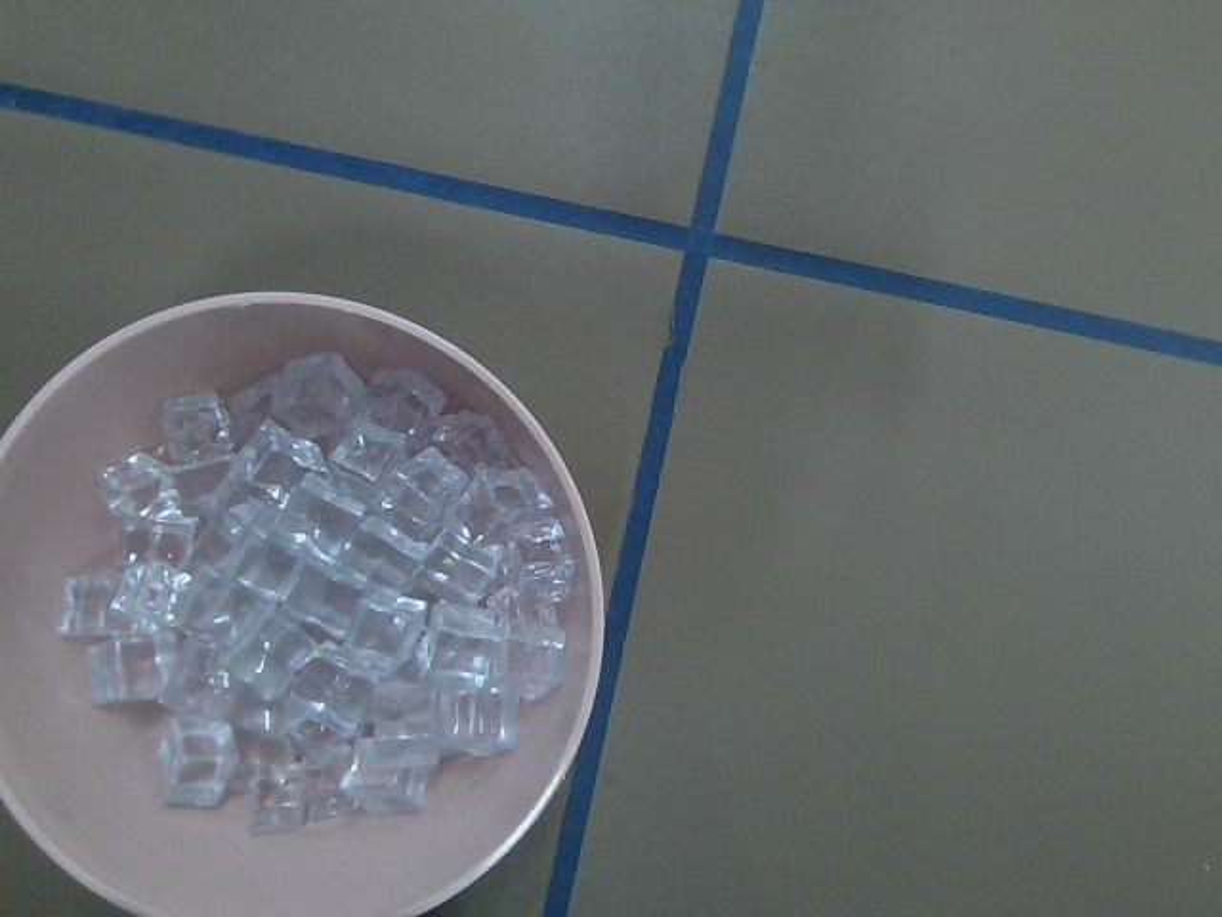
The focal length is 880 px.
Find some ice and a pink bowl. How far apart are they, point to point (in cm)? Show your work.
Ice: at (197, 759), depth ≈ 31.7 cm
Pink bowl: at (79, 768), depth ≈ 29.8 cm
Offset across the image ≈ 3.2 cm
Depth offset = 31.7 - 29.8 = 1.9 cm
Total distance = √(offset across the image² + depth offset²) = √(3.2² + 1.9²) = 3.7 cm
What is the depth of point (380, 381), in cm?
31.9
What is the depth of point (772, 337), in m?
0.368
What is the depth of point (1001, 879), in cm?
37.2
